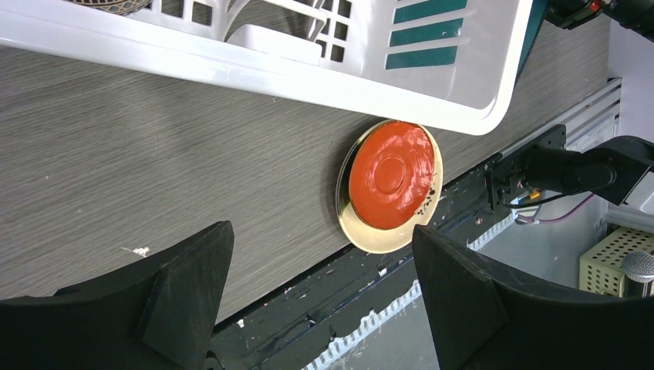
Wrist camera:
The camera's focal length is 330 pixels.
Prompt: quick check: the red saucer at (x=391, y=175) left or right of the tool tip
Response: Hmm, right.

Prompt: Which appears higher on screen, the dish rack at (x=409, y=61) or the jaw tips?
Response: In the image, the dish rack at (x=409, y=61) appears higher than the jaw tips.

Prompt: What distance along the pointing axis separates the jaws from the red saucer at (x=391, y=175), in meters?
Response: About 0.162 m.

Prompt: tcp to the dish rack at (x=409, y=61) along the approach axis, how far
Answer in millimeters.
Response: 180 mm more.

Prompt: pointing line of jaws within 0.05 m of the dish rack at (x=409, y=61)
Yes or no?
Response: No

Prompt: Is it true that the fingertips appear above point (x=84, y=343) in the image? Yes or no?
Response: Yes.

